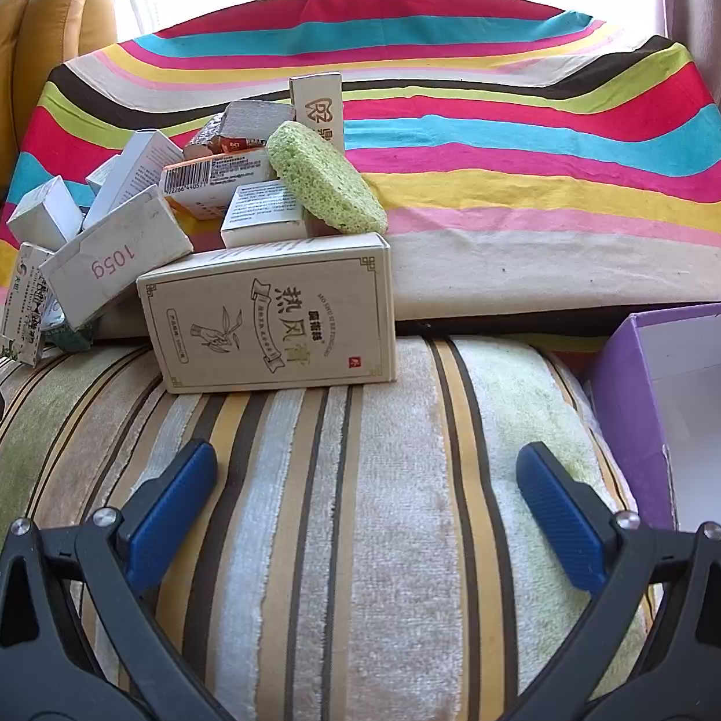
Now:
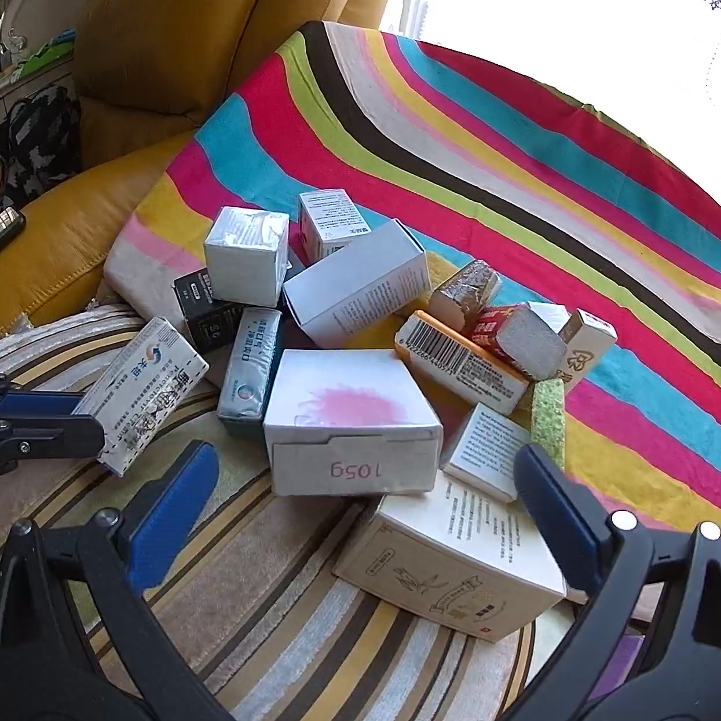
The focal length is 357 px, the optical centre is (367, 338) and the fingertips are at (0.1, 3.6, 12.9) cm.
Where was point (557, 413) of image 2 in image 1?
[285, 137]
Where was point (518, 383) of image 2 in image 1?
[260, 152]
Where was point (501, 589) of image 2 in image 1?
[296, 280]
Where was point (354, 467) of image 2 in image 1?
[109, 259]
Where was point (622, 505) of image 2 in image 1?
[489, 209]
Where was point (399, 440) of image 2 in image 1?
[129, 214]
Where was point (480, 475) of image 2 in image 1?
[254, 222]
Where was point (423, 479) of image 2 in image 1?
[170, 237]
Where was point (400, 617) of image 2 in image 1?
[253, 399]
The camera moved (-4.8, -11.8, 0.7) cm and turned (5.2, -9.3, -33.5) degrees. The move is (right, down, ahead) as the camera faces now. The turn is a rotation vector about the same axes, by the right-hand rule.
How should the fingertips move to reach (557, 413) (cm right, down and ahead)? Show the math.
Same point in image 1: (285, 137)
Lens distortion: too large to triangulate
Depth ~ 14.6 cm
Right of the camera ~ 8.8 cm
Down from the camera ~ 3.5 cm
From the fingertips = (right, down, depth) - fingertips = (8.8, 3.5, 14.6) - (0.1, 3.6, 12.9) = (8.7, -0.1, 1.7) cm
Is that point where the fingertips would close? no
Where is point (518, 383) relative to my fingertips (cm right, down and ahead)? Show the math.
Same point in image 1: (260, 152)
Lens distortion: too large to triangulate
Depth ~ 17.4 cm
Right of the camera ~ 7.9 cm
Down from the camera ~ 2.4 cm
From the fingertips = (right, down, depth) - fingertips = (7.9, 2.4, 17.4) - (0.1, 3.6, 12.9) = (7.8, -1.2, 4.5) cm
Is that point where the fingertips would close? no
